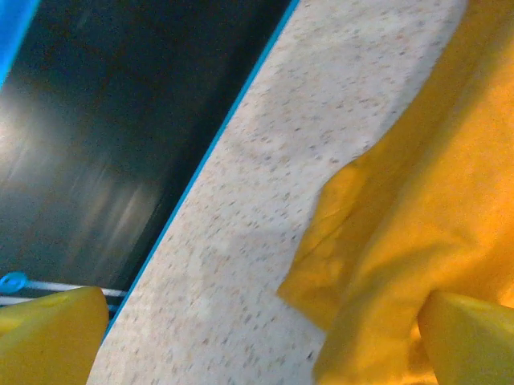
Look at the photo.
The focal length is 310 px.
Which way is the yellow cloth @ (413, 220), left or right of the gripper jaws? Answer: right
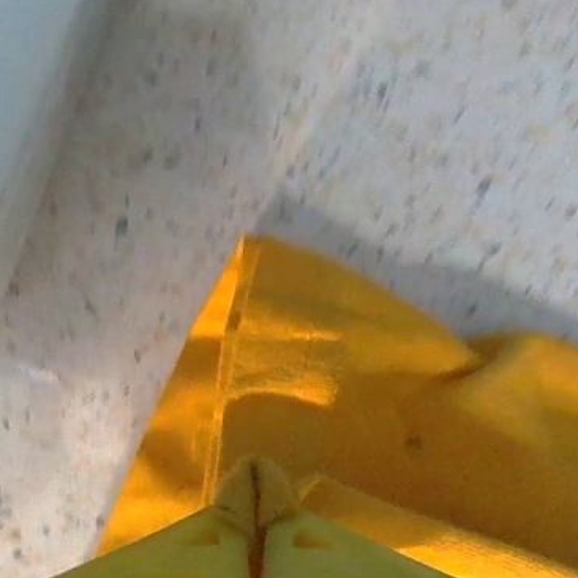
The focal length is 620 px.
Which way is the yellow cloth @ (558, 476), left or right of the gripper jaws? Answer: right
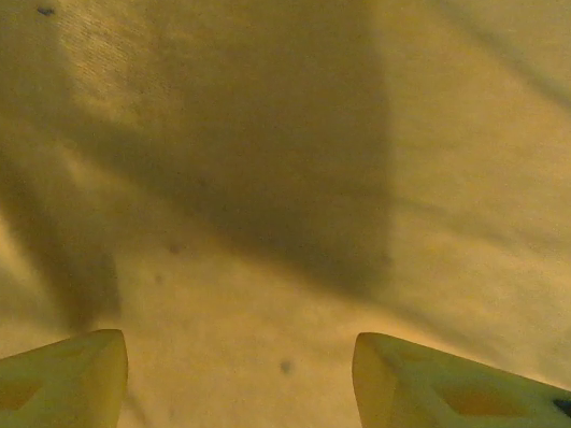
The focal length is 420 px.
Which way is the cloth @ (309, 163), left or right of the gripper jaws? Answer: right
